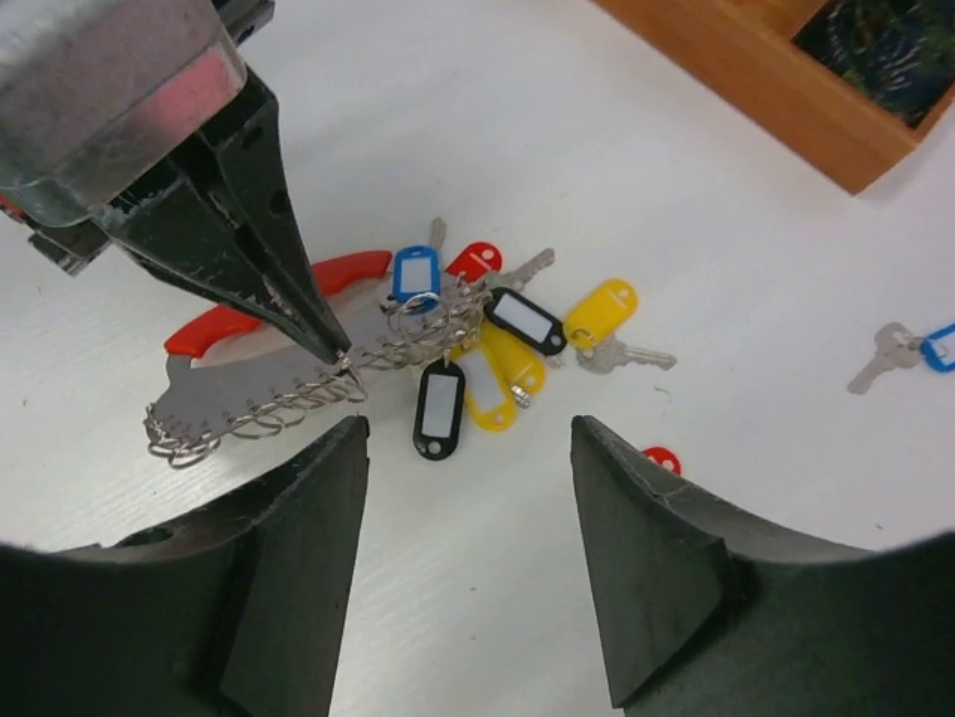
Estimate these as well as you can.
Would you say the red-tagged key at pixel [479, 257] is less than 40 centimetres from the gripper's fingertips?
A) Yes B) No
A
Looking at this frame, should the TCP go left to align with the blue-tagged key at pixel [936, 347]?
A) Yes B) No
B
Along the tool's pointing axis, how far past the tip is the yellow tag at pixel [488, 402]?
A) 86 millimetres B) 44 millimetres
A
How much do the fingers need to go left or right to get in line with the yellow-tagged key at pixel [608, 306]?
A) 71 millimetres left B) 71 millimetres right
B
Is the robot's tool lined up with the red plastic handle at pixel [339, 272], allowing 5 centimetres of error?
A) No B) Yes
A
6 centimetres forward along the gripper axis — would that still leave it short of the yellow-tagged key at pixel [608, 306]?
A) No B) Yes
B
